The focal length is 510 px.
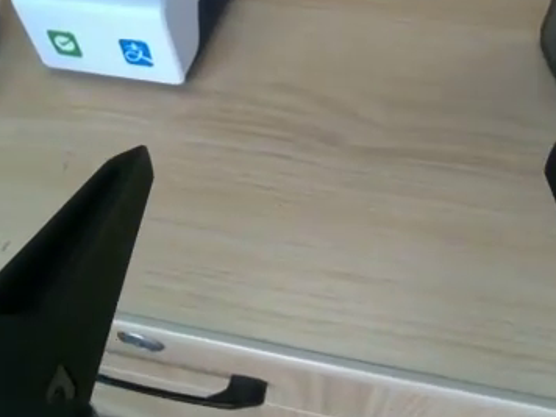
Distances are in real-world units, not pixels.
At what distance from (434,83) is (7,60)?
26.4cm

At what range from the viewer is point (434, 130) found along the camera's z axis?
0.851ft

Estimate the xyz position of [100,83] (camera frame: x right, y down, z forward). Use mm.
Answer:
(-103, -74, 304)

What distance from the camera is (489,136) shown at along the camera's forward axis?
254 mm

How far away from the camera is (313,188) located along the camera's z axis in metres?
0.251

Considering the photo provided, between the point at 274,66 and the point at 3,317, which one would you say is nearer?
the point at 3,317

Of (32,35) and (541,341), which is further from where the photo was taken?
(32,35)

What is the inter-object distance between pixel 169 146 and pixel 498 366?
191 millimetres

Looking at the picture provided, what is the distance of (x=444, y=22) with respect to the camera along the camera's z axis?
30.0 centimetres

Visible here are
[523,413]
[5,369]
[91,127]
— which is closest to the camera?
[5,369]

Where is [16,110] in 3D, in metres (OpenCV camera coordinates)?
(-0.150, -0.057, 0.302)

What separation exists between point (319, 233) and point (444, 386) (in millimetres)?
85

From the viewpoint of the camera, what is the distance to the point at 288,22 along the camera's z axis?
1.033ft

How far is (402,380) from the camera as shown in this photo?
0.670 feet

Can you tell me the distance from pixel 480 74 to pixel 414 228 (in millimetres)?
109

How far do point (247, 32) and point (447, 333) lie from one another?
0.214 meters

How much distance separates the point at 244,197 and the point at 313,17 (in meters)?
0.136

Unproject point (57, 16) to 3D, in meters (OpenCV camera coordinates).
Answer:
(-0.117, -0.103, 0.274)

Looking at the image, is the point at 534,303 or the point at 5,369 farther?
the point at 534,303

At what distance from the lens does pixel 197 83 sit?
11.63 inches

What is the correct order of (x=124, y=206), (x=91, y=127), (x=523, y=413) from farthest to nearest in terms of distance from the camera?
(x=91, y=127), (x=523, y=413), (x=124, y=206)

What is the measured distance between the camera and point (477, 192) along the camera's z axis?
23.8cm

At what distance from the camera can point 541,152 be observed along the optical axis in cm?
24.5
